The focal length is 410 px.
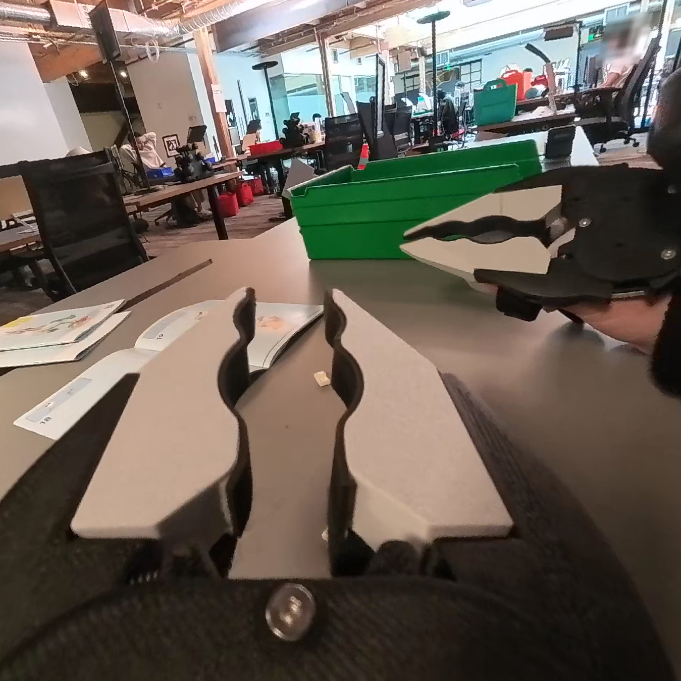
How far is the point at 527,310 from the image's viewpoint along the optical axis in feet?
0.922

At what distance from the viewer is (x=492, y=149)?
0.606 meters

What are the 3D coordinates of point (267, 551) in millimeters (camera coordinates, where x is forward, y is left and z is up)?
(188, 35, -97)

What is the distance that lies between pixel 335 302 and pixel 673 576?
6.43 inches

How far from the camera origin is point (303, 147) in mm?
4295

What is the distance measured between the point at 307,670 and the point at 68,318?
0.587m

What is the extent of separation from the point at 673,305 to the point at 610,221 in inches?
2.16

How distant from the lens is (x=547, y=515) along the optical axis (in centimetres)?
7.0

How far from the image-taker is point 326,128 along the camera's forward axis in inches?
166.73

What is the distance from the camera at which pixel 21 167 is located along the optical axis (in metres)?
1.555

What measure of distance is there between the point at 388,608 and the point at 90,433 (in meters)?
0.061

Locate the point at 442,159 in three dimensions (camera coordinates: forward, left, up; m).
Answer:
(0.637, -0.149, 0.277)

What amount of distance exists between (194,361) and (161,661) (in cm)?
6.1

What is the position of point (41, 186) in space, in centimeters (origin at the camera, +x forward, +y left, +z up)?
(164.2, 133.1, 68.5)

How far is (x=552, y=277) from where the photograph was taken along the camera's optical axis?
252 millimetres

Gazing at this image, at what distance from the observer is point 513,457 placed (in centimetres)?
8.0

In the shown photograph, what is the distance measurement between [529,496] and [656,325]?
9.30 inches

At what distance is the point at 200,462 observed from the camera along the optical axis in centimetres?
7.1
